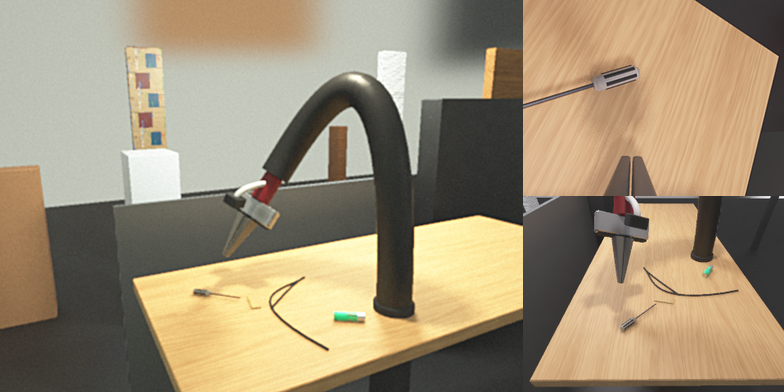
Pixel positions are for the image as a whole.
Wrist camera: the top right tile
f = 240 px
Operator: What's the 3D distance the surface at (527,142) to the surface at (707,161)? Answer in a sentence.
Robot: The estimated distance from the surface at (707,161) to the surface at (527,142) is 17.3cm.
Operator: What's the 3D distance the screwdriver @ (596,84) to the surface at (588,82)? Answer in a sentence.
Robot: The estimated distance from the surface at (588,82) to the screwdriver @ (596,84) is 1.5cm.
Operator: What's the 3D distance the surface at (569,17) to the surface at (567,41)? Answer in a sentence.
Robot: The estimated distance from the surface at (567,41) to the surface at (569,17) is 2.4cm.
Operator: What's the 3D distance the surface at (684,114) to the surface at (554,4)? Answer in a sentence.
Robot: The estimated distance from the surface at (554,4) to the surface at (684,114) is 16.7cm.
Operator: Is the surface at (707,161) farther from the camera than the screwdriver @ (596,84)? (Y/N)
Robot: Y
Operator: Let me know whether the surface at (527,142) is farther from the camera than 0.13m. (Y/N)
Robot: Y
